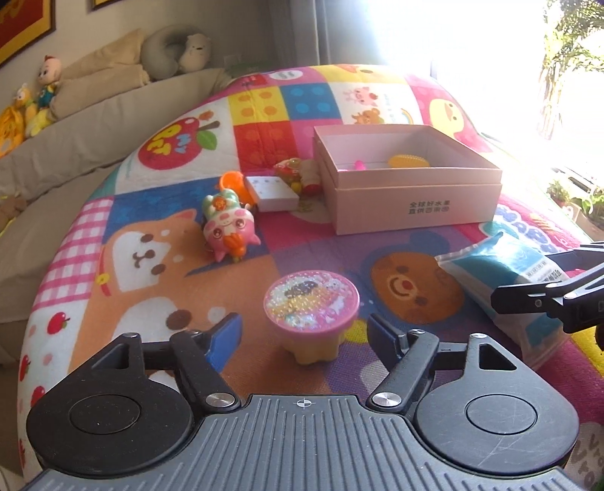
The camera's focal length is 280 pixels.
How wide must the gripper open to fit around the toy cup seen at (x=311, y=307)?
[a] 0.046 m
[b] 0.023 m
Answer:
a
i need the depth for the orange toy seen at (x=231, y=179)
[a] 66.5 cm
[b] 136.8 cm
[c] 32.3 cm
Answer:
c
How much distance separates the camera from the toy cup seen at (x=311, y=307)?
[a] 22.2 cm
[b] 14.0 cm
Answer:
b
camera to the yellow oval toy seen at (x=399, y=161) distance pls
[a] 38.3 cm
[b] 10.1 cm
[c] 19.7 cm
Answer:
a
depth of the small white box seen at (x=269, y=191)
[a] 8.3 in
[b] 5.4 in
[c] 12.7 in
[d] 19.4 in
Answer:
c
